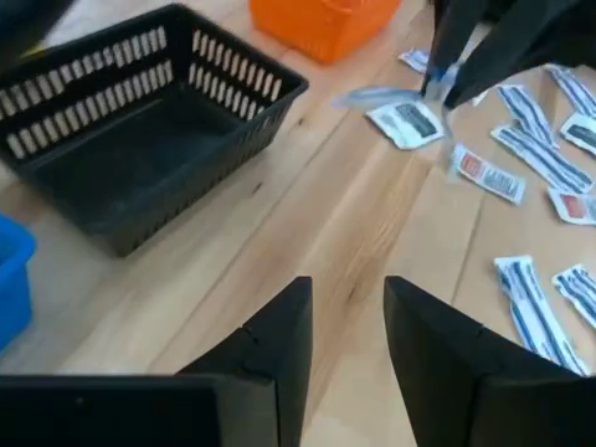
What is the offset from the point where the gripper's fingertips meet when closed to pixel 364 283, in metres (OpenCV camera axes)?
(0.025, 0.016, 0.130)

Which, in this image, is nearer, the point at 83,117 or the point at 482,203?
the point at 83,117

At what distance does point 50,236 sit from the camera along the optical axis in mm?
222

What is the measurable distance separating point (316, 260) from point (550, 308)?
156 mm

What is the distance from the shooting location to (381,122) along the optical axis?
33.0 cm

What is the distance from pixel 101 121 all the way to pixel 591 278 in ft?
1.157

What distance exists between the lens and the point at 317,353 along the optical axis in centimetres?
20.9

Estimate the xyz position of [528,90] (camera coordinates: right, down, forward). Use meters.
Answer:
(0.242, -0.140, 0.412)

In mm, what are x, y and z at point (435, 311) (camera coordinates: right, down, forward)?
(28, 18, 82)

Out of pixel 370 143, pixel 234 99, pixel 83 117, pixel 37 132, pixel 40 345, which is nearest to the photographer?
pixel 40 345

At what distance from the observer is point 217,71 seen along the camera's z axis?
28.5 cm

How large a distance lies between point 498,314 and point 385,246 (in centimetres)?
8.1

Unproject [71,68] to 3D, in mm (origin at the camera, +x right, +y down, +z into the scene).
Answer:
(-132, -90, 239)

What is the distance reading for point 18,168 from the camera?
0.591 feet

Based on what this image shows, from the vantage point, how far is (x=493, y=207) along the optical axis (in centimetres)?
29.7

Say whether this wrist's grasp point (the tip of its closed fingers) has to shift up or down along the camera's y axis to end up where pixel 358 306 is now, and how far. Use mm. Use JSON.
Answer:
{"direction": "down", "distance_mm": 27}

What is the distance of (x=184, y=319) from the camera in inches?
8.18

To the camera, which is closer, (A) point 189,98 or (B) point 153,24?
(B) point 153,24

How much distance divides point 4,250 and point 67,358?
58 mm

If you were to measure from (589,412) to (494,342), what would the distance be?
0.102 feet

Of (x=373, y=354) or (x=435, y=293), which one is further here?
(x=435, y=293)

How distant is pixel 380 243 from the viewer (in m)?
0.258

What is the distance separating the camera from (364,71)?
1.231 ft

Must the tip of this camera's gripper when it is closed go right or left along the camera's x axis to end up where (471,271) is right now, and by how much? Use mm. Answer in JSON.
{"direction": "right", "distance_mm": 99}

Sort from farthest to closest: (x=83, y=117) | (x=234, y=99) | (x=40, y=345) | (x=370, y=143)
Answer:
(x=370, y=143) → (x=234, y=99) → (x=83, y=117) → (x=40, y=345)

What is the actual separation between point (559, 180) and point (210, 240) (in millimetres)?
291

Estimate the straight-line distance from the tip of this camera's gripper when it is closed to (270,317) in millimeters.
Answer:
36
